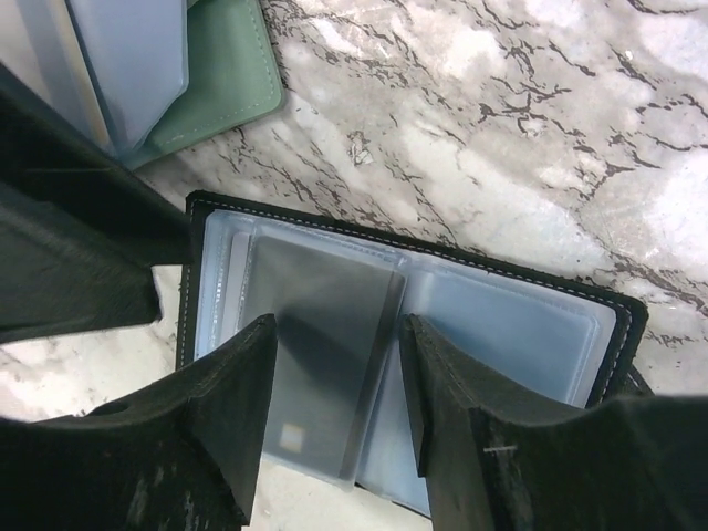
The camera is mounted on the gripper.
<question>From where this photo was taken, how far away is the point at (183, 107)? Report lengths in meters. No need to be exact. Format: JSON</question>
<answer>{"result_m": 0.16}</answer>
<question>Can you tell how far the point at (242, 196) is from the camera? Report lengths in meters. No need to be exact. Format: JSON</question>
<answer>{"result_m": 0.17}</answer>
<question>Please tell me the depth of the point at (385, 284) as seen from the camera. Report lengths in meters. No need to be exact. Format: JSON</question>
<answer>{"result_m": 0.15}</answer>
